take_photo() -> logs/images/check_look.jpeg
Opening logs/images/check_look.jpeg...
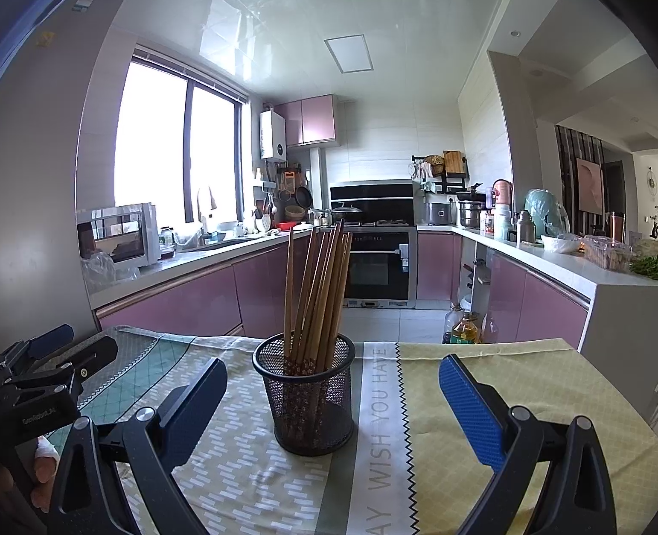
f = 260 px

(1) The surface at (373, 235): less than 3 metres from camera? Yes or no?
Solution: Yes
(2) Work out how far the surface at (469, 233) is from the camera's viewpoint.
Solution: 1.50 metres
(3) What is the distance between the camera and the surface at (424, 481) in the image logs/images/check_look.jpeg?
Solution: 0.15 metres
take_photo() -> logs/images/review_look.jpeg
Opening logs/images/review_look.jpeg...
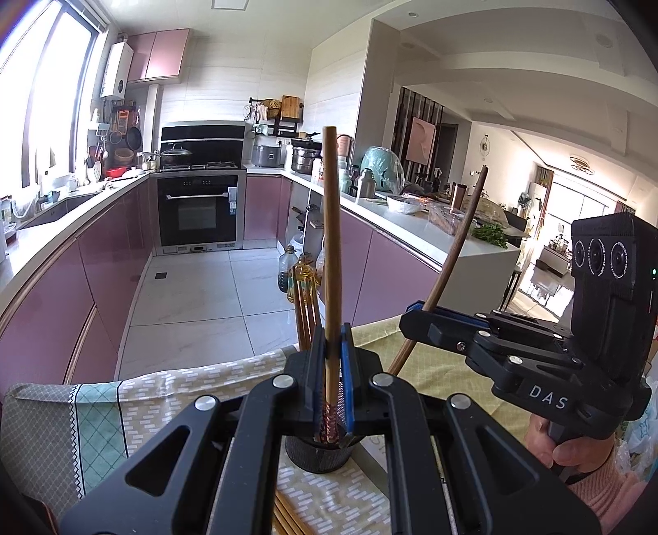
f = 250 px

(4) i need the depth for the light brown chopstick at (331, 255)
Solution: 0.10 metres
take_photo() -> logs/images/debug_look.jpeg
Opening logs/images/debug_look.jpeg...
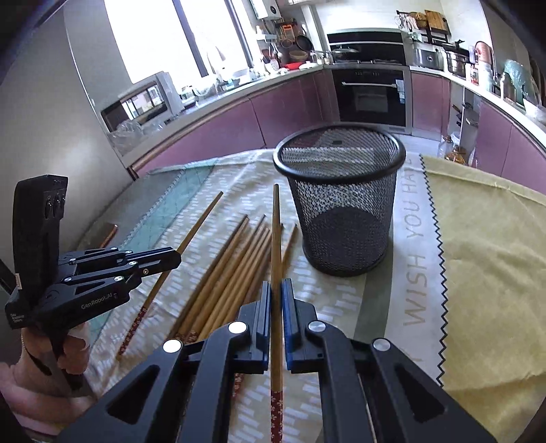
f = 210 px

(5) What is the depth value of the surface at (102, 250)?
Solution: 0.16 metres
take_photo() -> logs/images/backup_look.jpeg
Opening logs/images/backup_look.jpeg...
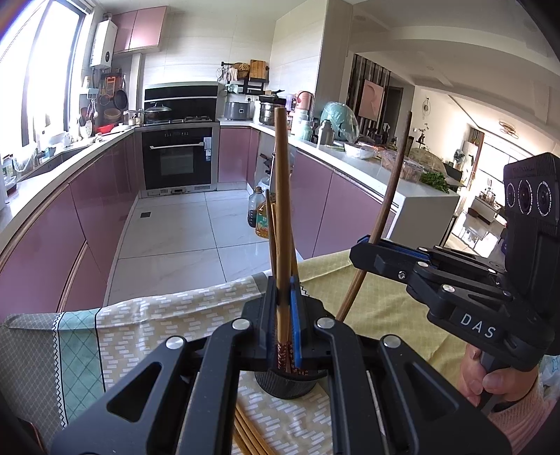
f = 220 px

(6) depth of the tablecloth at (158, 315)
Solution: 0.25 metres
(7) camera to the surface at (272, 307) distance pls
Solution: 0.09 metres
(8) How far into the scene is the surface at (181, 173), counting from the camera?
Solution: 2.06 metres
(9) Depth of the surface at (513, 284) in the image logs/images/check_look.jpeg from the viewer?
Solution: 0.87 metres
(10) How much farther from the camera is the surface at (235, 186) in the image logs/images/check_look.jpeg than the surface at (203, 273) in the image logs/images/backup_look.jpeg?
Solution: 1.02 metres
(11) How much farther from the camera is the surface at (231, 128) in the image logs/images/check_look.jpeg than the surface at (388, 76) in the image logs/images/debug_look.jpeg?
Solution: 0.82 metres
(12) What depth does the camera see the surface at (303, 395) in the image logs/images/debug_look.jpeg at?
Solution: 0.11 metres
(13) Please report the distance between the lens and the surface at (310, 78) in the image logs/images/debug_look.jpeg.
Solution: 1.44 metres
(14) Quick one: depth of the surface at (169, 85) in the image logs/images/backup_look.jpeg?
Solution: 1.80 metres
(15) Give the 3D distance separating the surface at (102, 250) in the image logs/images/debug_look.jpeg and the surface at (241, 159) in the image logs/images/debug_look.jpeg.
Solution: 0.26 metres
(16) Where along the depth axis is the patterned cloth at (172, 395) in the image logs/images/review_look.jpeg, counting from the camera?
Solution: 0.25 metres
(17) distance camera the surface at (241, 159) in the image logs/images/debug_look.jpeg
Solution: 0.34 metres
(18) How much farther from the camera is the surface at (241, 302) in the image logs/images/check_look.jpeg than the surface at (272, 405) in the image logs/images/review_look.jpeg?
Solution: 1.18 metres
